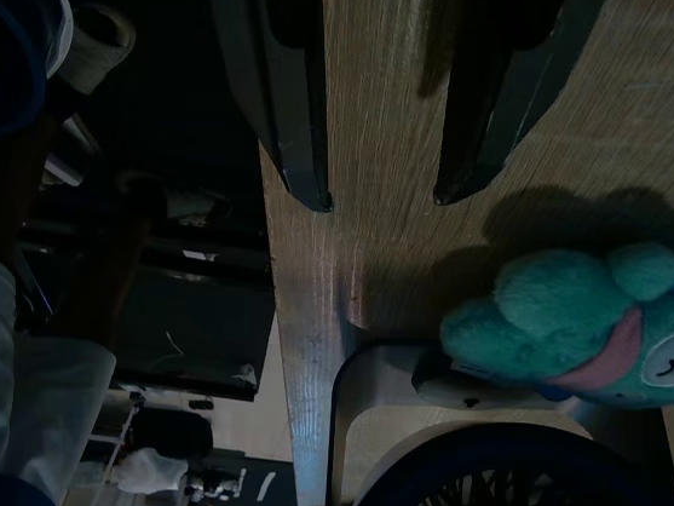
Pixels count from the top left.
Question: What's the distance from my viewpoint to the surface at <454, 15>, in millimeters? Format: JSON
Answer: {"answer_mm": 114}

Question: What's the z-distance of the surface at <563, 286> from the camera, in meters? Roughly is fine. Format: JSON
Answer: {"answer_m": 0.15}

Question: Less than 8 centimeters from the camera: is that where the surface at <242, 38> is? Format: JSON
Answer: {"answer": true}

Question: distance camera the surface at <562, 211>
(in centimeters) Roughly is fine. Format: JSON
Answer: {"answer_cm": 17}

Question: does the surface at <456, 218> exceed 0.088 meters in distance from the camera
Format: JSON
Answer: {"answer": true}

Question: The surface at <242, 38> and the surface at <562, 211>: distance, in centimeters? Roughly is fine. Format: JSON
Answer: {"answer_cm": 14}

